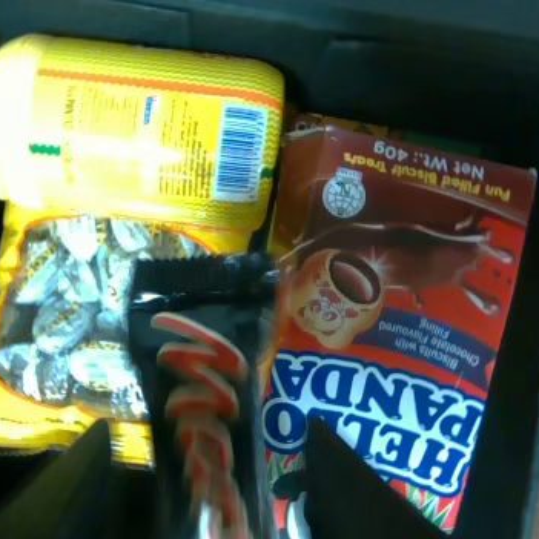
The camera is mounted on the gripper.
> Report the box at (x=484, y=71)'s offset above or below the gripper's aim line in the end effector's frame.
Up 0.065 m
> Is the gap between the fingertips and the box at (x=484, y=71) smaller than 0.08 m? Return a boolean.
False
